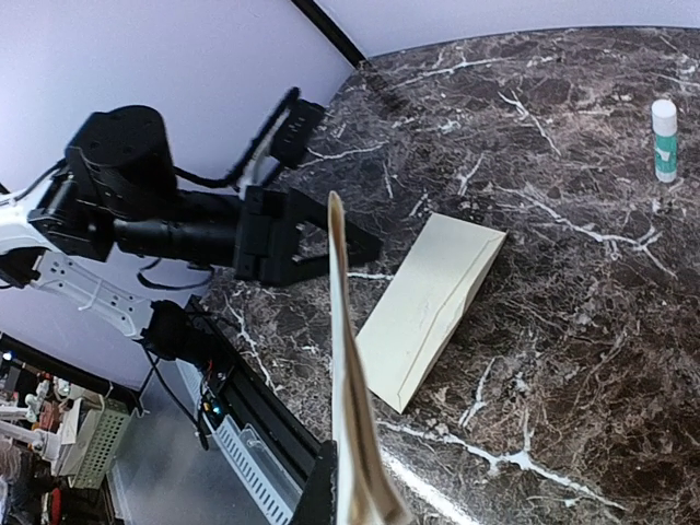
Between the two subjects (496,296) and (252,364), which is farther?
(252,364)

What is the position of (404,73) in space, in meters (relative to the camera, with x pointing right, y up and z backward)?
(0.128, 0.379, -0.680)

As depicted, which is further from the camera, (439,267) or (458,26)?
(458,26)

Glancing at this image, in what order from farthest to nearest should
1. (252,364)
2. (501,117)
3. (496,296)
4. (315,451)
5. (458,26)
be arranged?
1. (458,26)
2. (252,364)
3. (501,117)
4. (315,451)
5. (496,296)

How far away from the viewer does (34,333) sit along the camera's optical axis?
60.3cm

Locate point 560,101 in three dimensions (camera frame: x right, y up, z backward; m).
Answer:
(0.287, 0.211, -0.399)

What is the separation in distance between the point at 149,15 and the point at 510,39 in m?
0.70

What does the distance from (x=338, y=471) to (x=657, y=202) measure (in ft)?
1.24

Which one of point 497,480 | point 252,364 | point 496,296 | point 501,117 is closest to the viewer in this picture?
point 497,480

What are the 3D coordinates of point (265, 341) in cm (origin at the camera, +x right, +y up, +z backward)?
(-11.4, -12.0, -55.7)

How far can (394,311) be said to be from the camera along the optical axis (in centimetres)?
42.6

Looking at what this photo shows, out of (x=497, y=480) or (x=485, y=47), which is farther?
(x=485, y=47)

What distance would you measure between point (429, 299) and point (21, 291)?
2.525 feet

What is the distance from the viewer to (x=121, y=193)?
0.20 metres

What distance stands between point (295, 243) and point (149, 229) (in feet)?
0.37

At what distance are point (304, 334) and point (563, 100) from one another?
18.58 inches

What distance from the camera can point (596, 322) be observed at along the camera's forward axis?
0.27 m

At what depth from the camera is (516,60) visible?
486 mm

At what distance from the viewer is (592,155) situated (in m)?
0.34

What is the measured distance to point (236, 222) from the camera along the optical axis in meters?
0.26

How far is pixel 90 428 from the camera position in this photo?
67.1cm

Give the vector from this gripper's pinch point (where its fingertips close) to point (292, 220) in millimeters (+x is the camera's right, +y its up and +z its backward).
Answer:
(-32, 80, -151)

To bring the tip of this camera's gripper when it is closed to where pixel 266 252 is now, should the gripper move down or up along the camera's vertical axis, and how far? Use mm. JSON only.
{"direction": "up", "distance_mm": 59}

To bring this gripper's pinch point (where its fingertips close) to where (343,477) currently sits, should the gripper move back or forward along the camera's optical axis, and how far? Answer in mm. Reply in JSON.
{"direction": "back", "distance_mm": 20}

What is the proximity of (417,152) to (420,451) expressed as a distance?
0.41 meters

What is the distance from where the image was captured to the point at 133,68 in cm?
60.7

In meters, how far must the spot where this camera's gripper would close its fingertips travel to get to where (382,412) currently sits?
0.30
